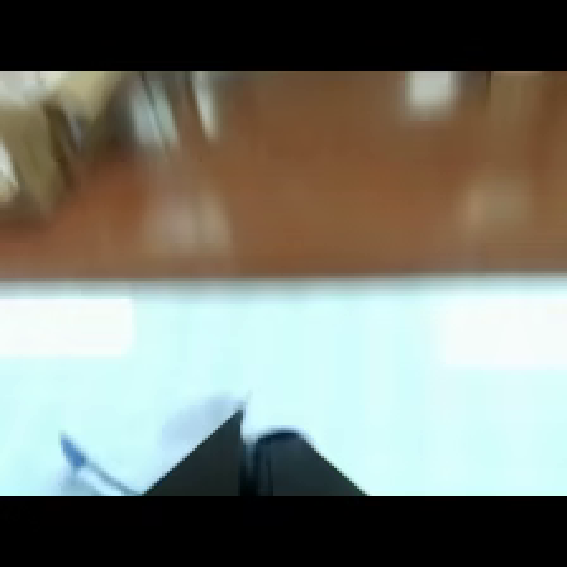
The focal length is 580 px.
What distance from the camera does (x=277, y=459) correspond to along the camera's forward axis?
0.501 ft

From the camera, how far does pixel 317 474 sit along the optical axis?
142 millimetres

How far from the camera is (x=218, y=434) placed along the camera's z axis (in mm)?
172

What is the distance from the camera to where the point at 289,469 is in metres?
0.145

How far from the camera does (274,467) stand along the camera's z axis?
0.497ft

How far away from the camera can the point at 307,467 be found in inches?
5.77

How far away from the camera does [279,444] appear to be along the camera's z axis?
16.3cm
